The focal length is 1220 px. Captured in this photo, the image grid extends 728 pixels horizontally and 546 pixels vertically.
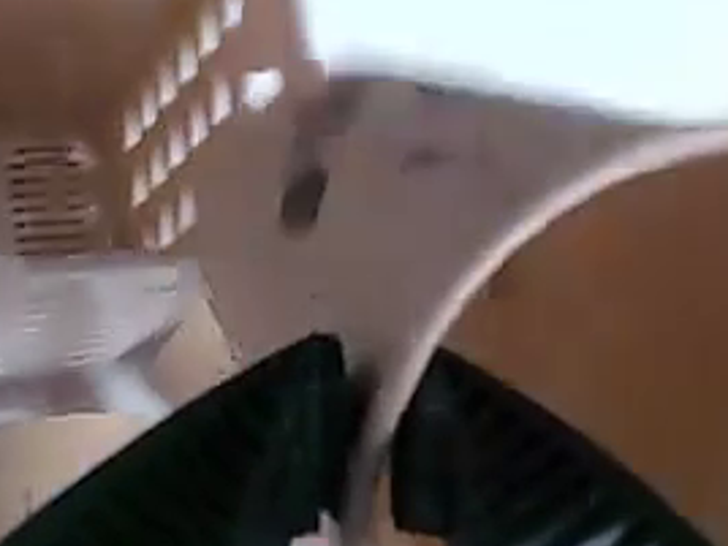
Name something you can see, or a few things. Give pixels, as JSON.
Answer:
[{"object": "paper cup", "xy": [664, 349]}]

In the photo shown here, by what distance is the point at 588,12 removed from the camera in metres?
0.460

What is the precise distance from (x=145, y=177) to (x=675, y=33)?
0.802 ft

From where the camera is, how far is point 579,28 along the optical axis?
45.6 cm

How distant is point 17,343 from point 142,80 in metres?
0.075

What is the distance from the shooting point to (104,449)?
0.297 metres

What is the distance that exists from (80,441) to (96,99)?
0.096 m

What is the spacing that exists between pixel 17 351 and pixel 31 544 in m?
0.214

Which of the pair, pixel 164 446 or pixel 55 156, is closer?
pixel 164 446

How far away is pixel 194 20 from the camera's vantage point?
0.934 ft

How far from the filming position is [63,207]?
35.1cm

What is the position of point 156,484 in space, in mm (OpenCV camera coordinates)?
(-18, 19, 110)

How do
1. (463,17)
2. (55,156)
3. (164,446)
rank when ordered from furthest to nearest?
1. (463,17)
2. (55,156)
3. (164,446)

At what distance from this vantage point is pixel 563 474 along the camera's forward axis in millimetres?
112

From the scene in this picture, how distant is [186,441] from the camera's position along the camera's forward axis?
4.58 inches

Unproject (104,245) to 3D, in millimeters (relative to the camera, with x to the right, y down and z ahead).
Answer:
(-73, -8, 353)

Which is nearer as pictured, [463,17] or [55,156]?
[55,156]

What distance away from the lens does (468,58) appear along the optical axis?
1.414ft
